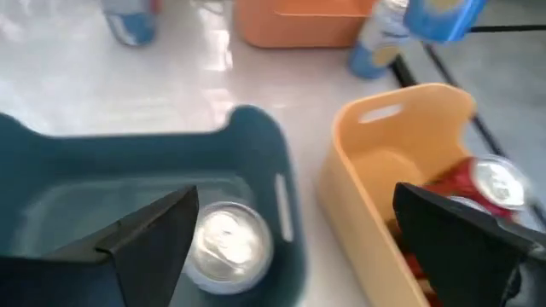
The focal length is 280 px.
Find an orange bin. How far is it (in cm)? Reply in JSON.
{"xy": [398, 127], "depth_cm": 34.8}
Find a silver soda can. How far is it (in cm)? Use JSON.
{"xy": [230, 256], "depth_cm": 18.2}
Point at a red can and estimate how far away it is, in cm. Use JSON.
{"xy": [484, 179], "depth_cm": 24.9}
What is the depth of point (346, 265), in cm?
31.8
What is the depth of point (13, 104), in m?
0.353
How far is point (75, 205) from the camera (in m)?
0.301
